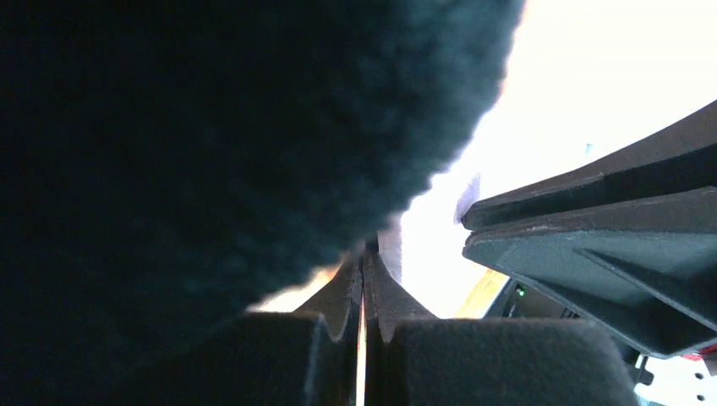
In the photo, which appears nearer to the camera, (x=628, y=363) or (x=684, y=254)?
(x=684, y=254)

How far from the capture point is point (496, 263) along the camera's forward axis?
0.427ft

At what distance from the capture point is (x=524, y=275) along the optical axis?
0.435 ft

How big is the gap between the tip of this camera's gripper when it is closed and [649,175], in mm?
102

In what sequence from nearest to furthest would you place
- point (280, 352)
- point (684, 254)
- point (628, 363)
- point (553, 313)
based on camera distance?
1. point (280, 352)
2. point (684, 254)
3. point (628, 363)
4. point (553, 313)

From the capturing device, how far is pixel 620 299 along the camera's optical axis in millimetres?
132

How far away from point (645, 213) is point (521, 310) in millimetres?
368

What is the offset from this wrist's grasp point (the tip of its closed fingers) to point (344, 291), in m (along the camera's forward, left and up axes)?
(-0.055, 0.005, -0.003)

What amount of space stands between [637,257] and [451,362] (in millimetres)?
115

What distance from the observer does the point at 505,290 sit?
0.431 metres

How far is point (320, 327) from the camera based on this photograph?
0.038m

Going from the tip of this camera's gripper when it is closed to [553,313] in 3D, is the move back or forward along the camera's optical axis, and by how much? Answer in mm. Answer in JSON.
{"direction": "forward", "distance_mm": 277}

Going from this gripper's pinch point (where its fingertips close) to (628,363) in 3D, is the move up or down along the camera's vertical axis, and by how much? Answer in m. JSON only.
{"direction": "down", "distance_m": 0.137}

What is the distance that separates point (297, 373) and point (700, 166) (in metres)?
0.138

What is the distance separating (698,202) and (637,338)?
0.184 ft

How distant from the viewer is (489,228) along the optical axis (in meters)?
0.129

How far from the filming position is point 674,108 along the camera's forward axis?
495 mm

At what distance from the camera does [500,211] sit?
13.5 cm

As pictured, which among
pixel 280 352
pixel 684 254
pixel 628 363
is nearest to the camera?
pixel 280 352

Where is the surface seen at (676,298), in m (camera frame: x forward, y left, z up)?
(0.114, -0.099, -0.029)

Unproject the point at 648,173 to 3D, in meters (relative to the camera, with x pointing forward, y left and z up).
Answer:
(0.115, -0.091, 0.011)

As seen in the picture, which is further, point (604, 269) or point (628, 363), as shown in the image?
point (628, 363)

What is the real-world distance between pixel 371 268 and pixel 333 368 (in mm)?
66

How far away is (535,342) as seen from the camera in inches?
1.26

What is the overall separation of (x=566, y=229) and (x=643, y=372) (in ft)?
1.138

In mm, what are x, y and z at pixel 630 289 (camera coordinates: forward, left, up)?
(127, -93, -29)
